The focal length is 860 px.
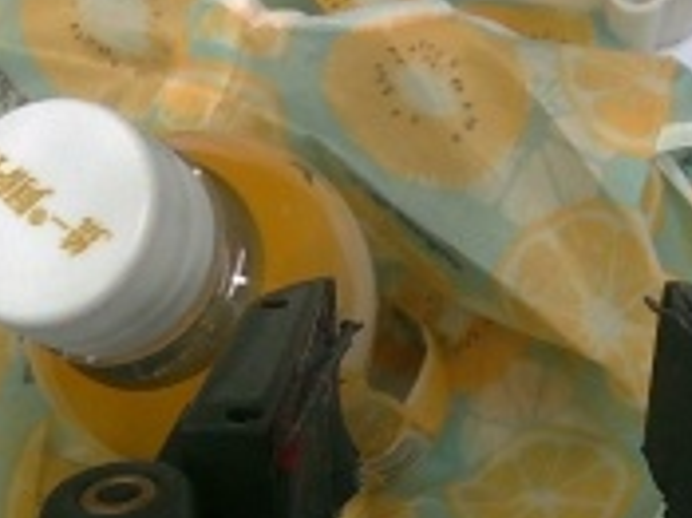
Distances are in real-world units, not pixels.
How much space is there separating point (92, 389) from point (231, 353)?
0.148ft

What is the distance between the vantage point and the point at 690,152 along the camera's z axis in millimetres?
210

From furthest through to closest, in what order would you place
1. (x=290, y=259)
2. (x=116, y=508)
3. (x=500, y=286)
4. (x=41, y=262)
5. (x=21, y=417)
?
1. (x=21, y=417)
2. (x=500, y=286)
3. (x=290, y=259)
4. (x=41, y=262)
5. (x=116, y=508)

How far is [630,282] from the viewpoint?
7.37 inches

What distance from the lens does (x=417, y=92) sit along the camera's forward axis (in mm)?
203

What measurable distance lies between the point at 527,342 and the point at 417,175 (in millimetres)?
73

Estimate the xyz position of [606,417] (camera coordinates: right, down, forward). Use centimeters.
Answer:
(6.9, 4.1, 21.8)

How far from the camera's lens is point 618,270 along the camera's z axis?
0.188m

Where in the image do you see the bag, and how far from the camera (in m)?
(512,104), 0.197 m

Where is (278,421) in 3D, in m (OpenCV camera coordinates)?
(-0.006, 0.015, 0.077)

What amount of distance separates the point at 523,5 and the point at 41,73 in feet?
0.469

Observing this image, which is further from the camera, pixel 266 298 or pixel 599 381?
pixel 599 381

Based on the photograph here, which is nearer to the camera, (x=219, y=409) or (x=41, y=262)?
(x=219, y=409)

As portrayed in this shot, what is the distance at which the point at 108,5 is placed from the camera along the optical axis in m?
0.215

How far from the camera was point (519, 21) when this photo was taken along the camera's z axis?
0.267 m

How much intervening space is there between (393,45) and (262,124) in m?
0.037

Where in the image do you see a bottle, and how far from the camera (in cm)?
[85, 239], 10.4 cm

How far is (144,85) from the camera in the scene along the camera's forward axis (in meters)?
0.215

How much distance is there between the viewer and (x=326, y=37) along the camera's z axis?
20.9 centimetres
